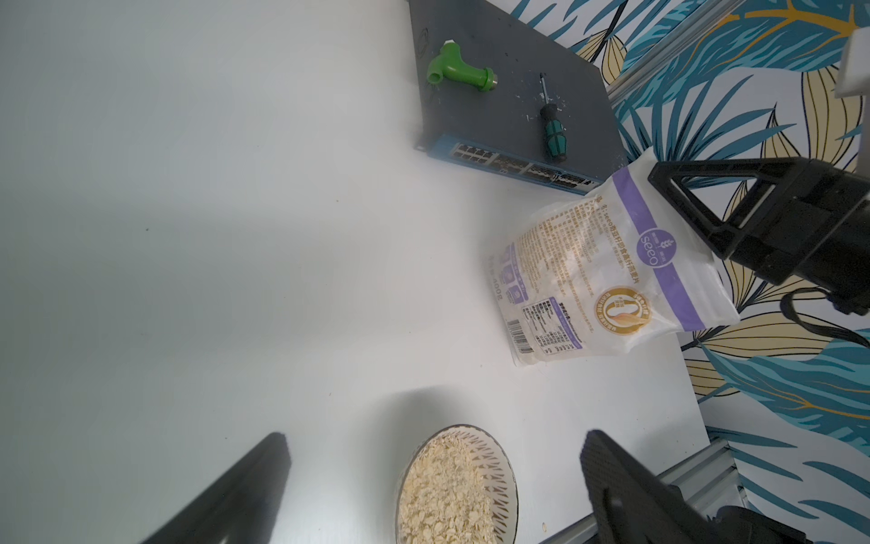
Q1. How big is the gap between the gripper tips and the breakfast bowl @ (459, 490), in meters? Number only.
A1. 0.204

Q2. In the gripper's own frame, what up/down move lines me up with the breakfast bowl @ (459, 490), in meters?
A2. 0.182 down

